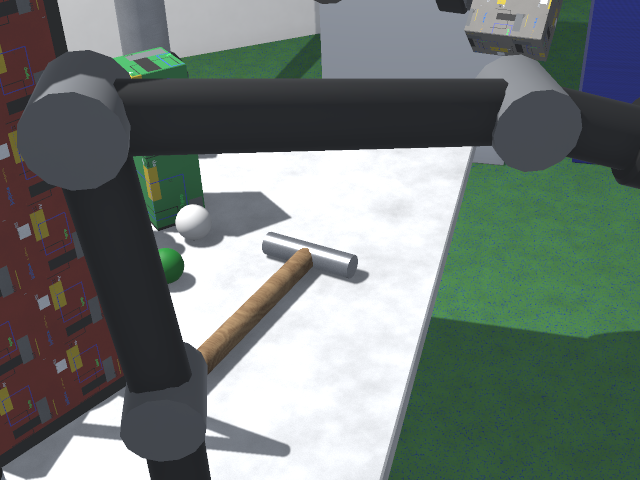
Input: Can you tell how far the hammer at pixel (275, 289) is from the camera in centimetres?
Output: 86.4cm
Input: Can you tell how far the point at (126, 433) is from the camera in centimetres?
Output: 51.8cm
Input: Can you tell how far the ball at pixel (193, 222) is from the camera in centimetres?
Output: 96.5cm
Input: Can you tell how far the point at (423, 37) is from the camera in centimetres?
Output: 227.4cm
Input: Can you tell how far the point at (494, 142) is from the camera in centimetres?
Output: 49.5cm
